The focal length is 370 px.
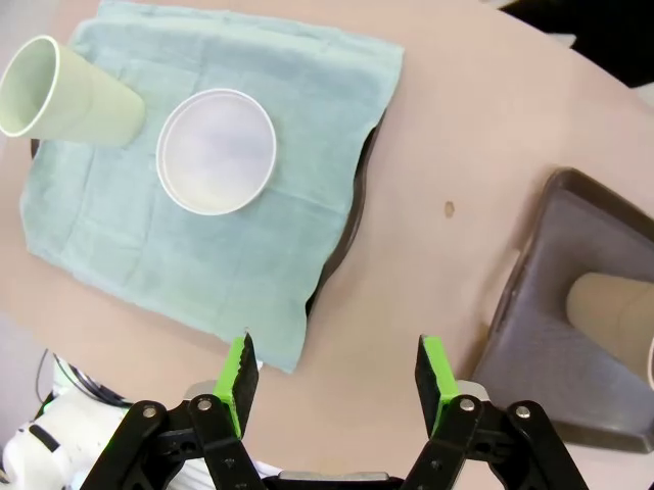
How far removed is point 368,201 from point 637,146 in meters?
0.347

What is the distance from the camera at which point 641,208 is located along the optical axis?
33.6 cm

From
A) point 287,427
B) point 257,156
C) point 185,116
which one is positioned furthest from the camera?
point 287,427

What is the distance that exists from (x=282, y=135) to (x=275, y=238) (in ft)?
0.335

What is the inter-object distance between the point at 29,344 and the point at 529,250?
0.867 meters

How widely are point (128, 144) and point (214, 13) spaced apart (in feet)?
0.584

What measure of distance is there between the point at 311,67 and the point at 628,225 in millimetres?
397

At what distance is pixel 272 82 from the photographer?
0.341 m

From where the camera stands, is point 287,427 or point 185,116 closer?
point 185,116

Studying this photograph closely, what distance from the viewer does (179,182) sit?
0.325 meters

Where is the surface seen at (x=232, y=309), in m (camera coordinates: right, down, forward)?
(-0.101, 0.058, 0.365)

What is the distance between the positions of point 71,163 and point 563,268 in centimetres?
58.5

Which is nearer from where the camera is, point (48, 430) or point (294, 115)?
point (294, 115)

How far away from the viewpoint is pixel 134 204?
36.7cm

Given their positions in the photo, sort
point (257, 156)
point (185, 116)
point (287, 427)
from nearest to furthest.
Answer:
point (185, 116) → point (257, 156) → point (287, 427)

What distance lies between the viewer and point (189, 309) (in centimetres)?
36.5

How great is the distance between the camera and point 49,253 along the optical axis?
37.0 cm

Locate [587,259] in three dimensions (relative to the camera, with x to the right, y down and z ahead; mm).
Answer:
(285, 8, 346)

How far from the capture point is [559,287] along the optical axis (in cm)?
35.1

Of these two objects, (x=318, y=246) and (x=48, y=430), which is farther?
(x=48, y=430)

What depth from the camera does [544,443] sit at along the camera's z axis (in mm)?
84

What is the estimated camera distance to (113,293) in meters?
0.374

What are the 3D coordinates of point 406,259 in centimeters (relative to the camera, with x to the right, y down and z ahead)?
(7.4, 0.7, 36.4)
